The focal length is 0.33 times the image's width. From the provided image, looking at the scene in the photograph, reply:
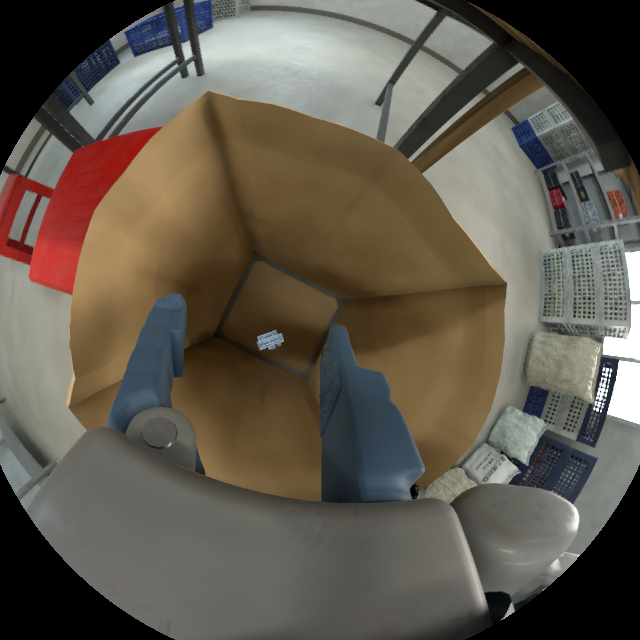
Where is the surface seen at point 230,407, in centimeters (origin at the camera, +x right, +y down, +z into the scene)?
(-13.7, 13.4, 28.5)

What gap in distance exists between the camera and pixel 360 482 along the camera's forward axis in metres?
0.037

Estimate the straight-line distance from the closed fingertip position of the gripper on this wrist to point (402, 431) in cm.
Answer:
9.3

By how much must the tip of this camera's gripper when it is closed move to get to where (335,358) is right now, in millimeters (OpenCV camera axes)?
(4, 1, -47)

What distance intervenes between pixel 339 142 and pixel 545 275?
6.777ft

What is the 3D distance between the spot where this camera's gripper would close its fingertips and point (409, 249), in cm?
15.3

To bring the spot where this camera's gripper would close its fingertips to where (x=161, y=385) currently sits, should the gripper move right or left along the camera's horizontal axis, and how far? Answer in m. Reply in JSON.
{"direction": "left", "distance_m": 0.054}

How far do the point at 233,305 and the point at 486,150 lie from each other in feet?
6.686

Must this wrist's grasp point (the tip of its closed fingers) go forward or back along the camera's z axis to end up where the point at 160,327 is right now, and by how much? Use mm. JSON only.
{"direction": "back", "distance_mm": 68}

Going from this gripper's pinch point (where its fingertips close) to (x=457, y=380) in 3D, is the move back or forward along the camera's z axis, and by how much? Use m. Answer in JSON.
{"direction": "forward", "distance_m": 0.039}

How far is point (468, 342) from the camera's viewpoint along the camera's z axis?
0.182 meters

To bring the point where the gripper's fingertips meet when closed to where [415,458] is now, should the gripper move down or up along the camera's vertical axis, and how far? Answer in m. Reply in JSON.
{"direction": "down", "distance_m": 0.021}

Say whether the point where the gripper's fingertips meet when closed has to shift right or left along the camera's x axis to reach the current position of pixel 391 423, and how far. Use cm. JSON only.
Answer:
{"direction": "right", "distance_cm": 1.9}

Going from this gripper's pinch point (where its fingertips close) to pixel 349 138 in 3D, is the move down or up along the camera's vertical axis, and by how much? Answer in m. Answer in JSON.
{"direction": "up", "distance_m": 0.146}

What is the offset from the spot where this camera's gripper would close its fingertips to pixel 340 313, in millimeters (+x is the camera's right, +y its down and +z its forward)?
(61, -37, 520)

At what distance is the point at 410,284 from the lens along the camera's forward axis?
0.888 feet

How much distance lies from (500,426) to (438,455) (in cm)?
138.3

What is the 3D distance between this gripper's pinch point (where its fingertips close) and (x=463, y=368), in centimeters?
15.2

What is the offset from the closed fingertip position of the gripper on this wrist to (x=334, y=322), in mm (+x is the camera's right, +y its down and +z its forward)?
(44, -8, 549)

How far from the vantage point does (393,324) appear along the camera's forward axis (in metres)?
0.353
